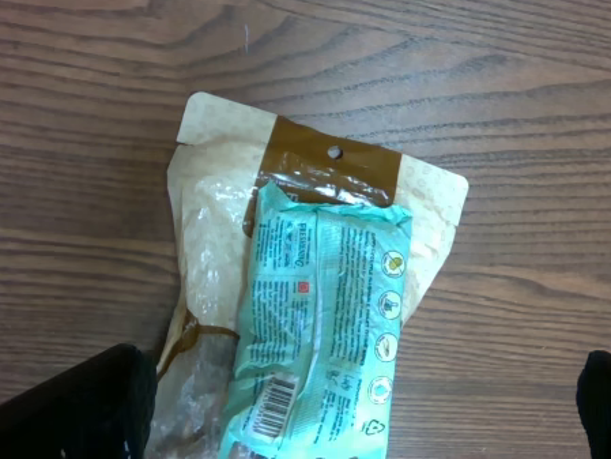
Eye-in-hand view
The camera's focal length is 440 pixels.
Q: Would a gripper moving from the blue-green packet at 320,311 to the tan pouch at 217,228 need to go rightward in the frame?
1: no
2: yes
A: 1
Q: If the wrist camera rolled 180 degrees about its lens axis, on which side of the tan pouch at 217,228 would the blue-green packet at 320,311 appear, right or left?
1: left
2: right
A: 1
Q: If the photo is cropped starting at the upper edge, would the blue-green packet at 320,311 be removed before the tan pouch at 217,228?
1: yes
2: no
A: 2
